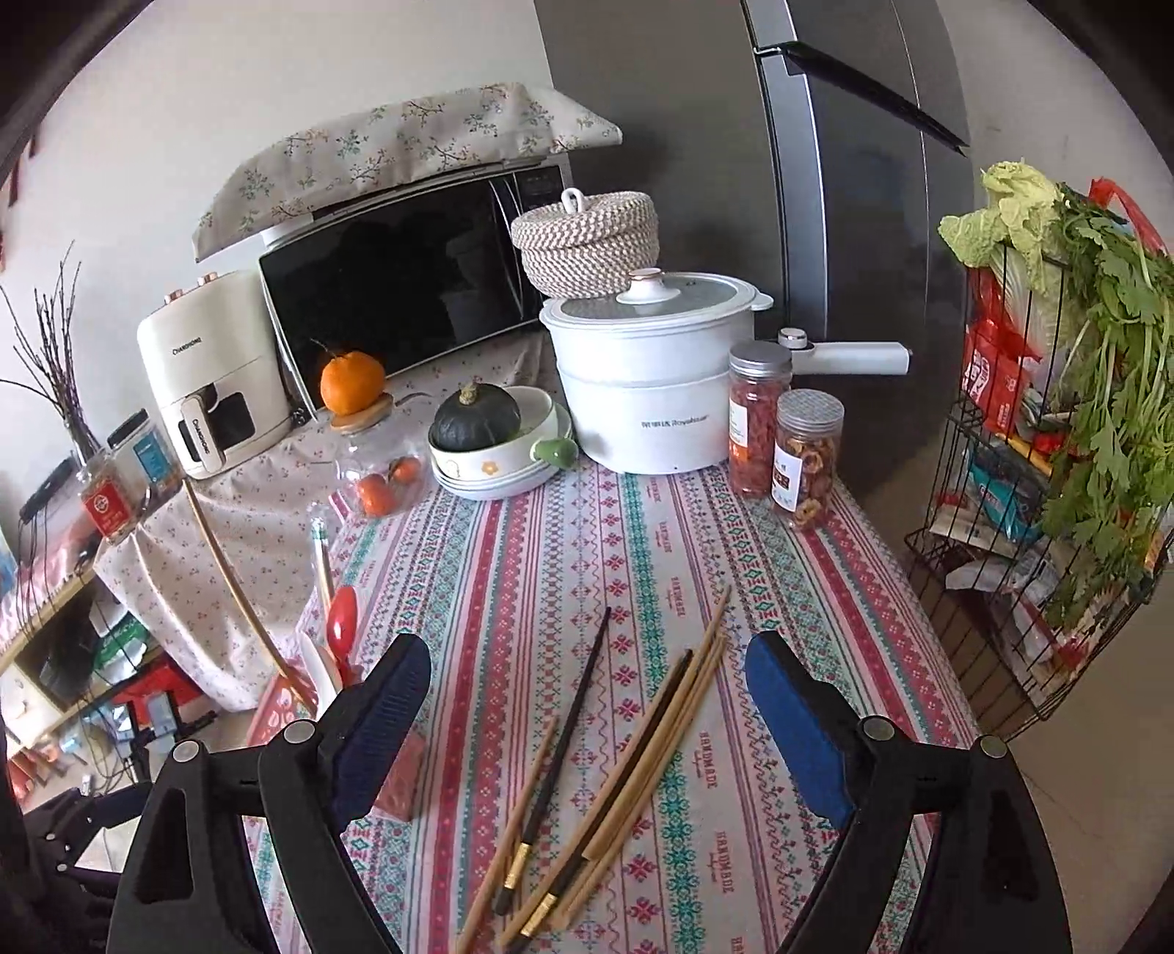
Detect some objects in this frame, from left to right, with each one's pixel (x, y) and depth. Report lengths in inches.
1. red spoon: [342, 620], 7.9 in
2. orange fruit: [352, 381], 17.3 in
3. orange fruit: [377, 497], 19.7 in
4. black microwave oven: [414, 274], 20.3 in
5. dark green pumpkin: [480, 415], 18.0 in
6. black chopstick: [503, 900], 7.5 in
7. white bowl: [530, 478], 18.6 in
8. white bowl: [539, 420], 19.3 in
9. black chopstick: [565, 878], 7.8 in
10. wooden chopstick: [571, 903], 7.3 in
11. white woven basket: [579, 246], 15.8 in
12. wooden chopstick: [590, 842], 8.5 in
13. white electric pot: [643, 368], 15.2 in
14. wooden chopstick: [655, 711], 11.1 in
15. glass jar: [760, 372], 13.6 in
16. glass jar: [809, 422], 12.4 in

